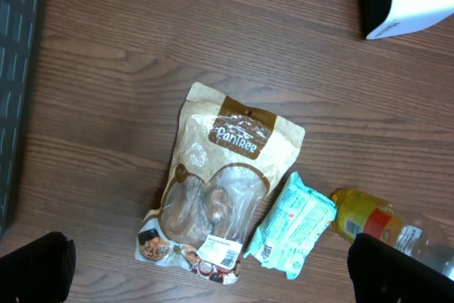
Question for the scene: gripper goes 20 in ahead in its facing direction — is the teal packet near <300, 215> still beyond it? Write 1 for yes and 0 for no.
0
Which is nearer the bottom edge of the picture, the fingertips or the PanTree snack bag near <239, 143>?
the fingertips
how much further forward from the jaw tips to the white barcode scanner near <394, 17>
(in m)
around 0.258 m
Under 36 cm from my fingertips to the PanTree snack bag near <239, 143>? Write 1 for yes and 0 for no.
1
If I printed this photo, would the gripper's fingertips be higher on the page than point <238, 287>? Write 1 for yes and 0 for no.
1
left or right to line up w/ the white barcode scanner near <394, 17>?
right
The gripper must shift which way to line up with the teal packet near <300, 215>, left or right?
right
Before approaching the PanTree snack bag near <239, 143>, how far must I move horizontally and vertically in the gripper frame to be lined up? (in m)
right by 0.044 m / down by 0.064 m
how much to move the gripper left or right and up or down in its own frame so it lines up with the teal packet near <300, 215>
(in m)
right by 0.121 m / down by 0.146 m
